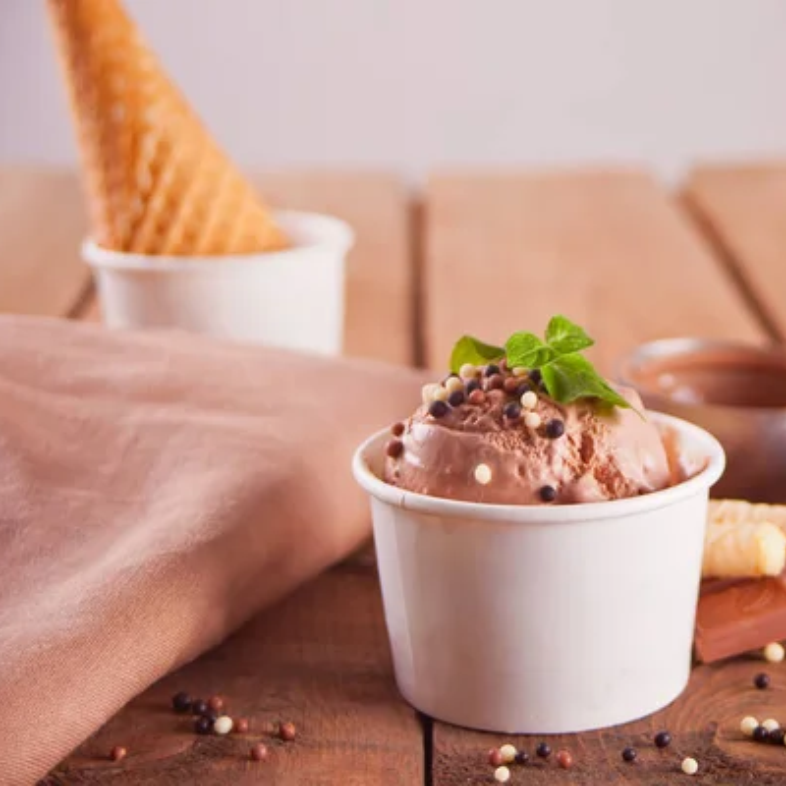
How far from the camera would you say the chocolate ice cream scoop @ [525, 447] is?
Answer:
61.5 cm
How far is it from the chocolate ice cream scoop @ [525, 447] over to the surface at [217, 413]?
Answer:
12.4 cm
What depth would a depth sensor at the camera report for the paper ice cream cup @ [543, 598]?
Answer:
60.5 cm
